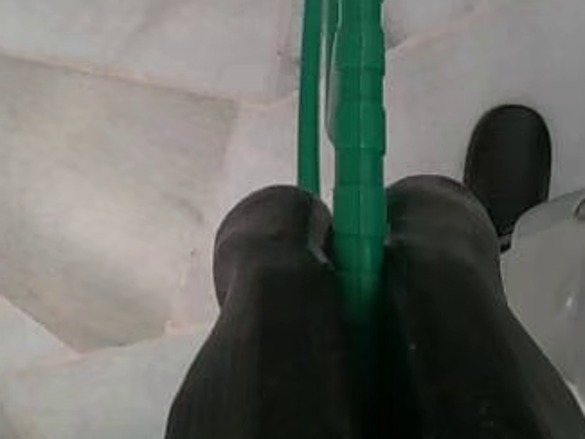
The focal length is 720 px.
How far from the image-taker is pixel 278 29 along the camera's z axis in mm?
615

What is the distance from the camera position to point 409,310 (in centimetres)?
6.9

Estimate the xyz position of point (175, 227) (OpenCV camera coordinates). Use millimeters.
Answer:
(-104, 8, 653)

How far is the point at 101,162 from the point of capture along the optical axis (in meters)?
0.651

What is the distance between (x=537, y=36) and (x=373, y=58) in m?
0.561

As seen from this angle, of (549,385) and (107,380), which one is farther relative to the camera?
(107,380)

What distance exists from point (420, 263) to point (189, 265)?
595 millimetres

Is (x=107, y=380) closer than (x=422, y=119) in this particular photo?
No

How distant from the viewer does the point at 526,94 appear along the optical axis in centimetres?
59.9

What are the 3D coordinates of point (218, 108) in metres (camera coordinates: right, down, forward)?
(-0.064, -0.097, 0.633)

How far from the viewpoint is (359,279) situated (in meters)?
0.076

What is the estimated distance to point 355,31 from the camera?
0.080 m

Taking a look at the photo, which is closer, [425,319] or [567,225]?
[425,319]

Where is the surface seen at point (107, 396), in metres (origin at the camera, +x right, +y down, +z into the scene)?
(-0.174, 0.168, 0.690)

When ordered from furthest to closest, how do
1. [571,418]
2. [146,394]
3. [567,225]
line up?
1. [146,394]
2. [567,225]
3. [571,418]

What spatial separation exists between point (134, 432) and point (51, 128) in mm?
296

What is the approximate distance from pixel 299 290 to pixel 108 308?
0.632 metres

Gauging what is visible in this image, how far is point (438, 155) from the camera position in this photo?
614mm

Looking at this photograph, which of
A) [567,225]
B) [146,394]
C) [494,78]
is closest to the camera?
[567,225]

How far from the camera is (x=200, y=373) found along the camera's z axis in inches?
2.66

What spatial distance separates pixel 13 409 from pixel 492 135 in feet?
1.684

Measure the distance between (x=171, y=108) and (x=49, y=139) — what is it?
11.8 centimetres

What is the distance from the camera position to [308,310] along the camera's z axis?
68mm
